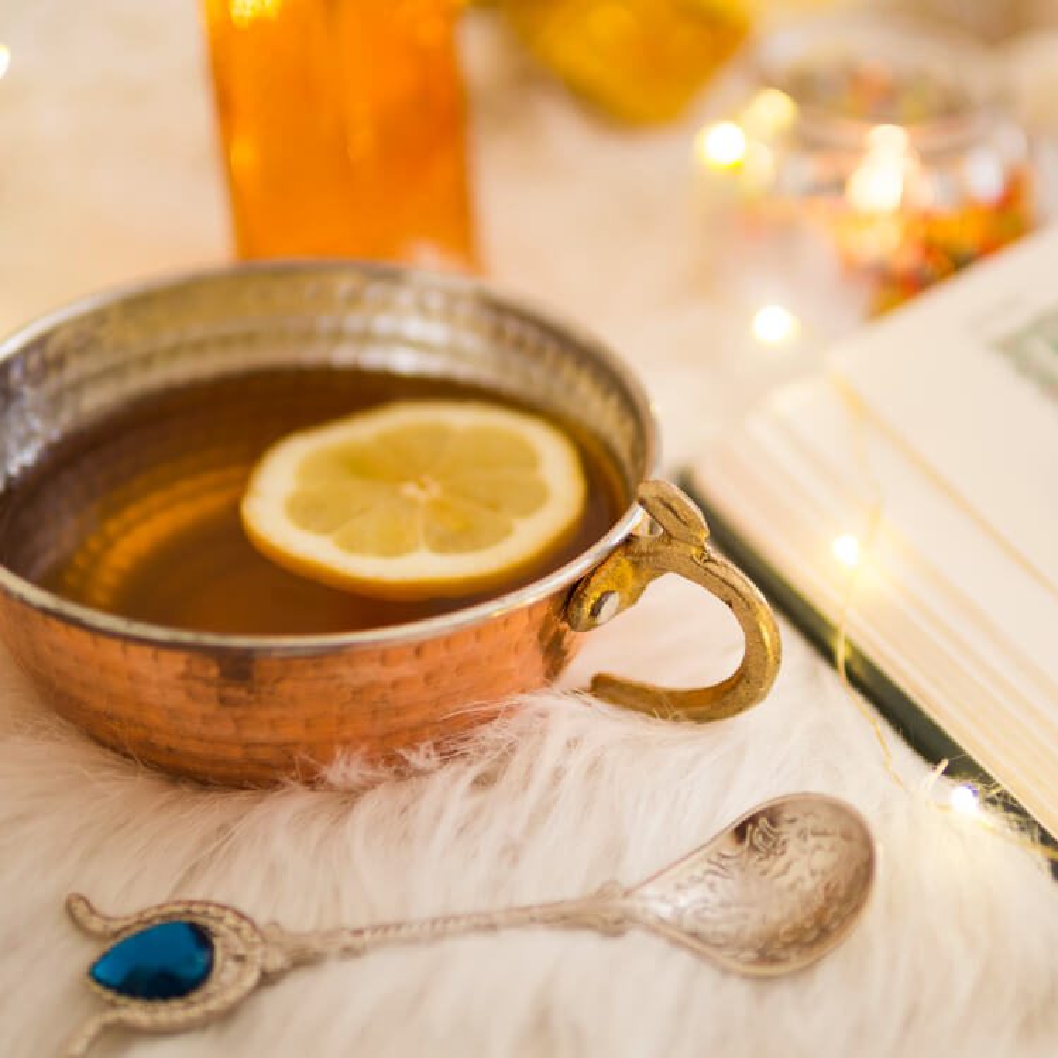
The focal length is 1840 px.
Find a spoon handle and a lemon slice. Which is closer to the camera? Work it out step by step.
Spoon handle: pixel (450, 924), depth ≈ 26.3 cm
Lemon slice: pixel (415, 497), depth ≈ 30.9 cm
Comparison: 26.3 < 30.9
Closer: spoon handle
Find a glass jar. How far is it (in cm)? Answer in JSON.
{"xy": [862, 169], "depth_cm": 40.6}
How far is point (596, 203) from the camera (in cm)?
44.7
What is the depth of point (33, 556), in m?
0.299
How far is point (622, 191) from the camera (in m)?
0.453
